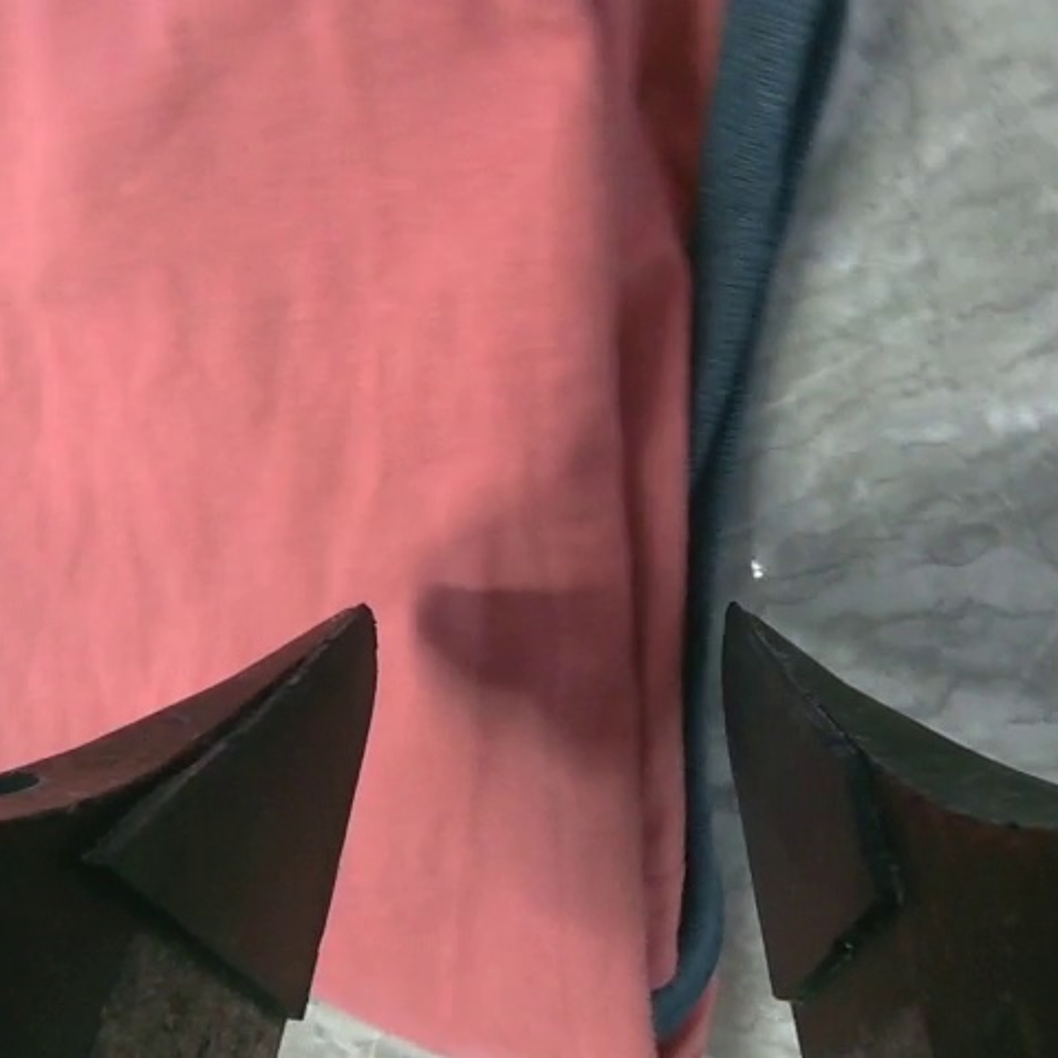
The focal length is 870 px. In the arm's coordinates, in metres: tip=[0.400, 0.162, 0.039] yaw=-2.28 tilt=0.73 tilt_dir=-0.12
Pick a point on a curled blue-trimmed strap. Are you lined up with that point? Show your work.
Curled blue-trimmed strap: pixel (781, 45)
Where the gripper would land, going straight down: (544, 633)
Error right in the picture ≈ 0.034 m
Error up in the picture ≈ 0.089 m
Picture right, in the arm's axes = (cos(yaw), sin(yaw)) = (cos(-2.28), sin(-2.28)) = (-0.651, -0.759)
Picture up, in the arm's axes = (-sin(yaw), cos(yaw)) = (0.759, -0.651)
Move = error right × picture right + error up × picture up = 0.034 × (-0.651, -0.759) + 0.089 × (0.759, -0.651) = (0.045, -0.084) m
New position = tip + move = (0.400, 0.162) + (0.045, -0.084) = (0.445, 0.078) m
Distance to move = √(0.045² + (-0.084)²) = 0.095 m
Lined up (within 0.02 m)? 0.095 ≥ 0.02, so no
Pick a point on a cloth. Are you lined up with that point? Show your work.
Cloth: pixel (272, 314)
Where the gripper would land, going straight down: (544, 633)
Error right in the picture ≈ -0.051 m
Error up in the picture ≈ 0.053 m
Picture right, in the arm's axes = (cos(yaw), sin(yaw)) = (cos(-2.28), sin(-2.28)) = (-0.651, -0.759)
Picture up, in the arm's axes = (-sin(yaw), cos(yaw)) = (0.759, -0.651)
Move = error right × picture right + error up × picture up = -0.051 × (-0.651, -0.759) + 0.053 × (0.759, -0.651) = (0.073, 0.004) m
New position = tip + move = (0.400, 0.162) + (0.073, 0.004) = (0.473, 0.166) m
Distance to move = √(0.073² + 0.004²) = 0.073 m
Lined up (within 0.02 m)? 0.073 ≥ 0.02, so no
